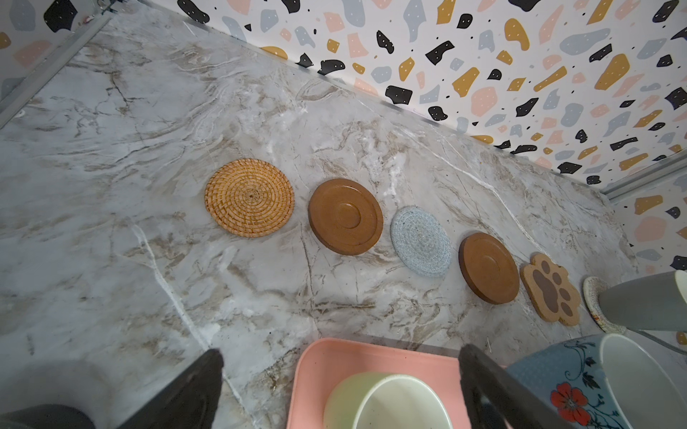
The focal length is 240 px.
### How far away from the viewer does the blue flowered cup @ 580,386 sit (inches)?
Somewhere near 7.1 in.

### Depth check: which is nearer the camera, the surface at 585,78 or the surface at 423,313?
The surface at 423,313 sits closer.

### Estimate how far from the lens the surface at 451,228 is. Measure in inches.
It's roughly 16.0 in from the lens.

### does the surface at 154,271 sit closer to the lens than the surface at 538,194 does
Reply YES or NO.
YES

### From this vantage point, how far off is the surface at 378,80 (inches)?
19.3 in from the camera.

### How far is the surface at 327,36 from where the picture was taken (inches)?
The camera is 17.0 in from the surface at 327,36.

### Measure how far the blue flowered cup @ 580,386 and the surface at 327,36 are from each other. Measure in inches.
Straight line: 21.2 in.

